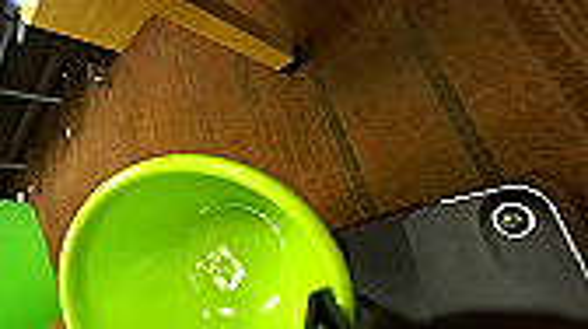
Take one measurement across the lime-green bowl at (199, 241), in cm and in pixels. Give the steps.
Real size ~ 13.1 cm
Endpoints: (68, 241), (330, 241)
Size in pixels = 330 - 68 = 262 px
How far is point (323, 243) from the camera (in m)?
0.142
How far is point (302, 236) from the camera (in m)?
0.157
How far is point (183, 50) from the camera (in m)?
1.684
